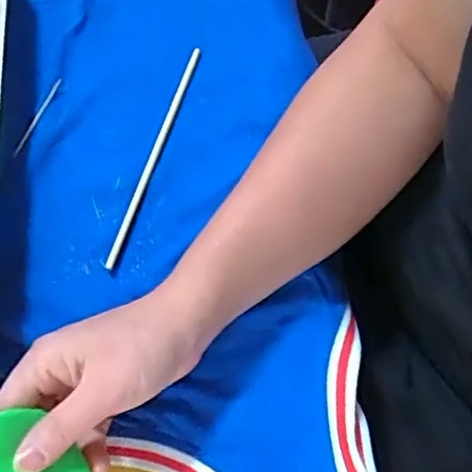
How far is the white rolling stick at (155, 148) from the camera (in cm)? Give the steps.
Edge pixels: (197, 48), (107, 271)
Physical span ≈ 15.9 cm
Span in the image = √((197 − 107)² + (271 − 48)²) = 240 px
Focal length ≈ 640 px
Depth = focal length × physical span ÷ span in the image = 640 × 15.9 ÷ 240 = 42.4 cm
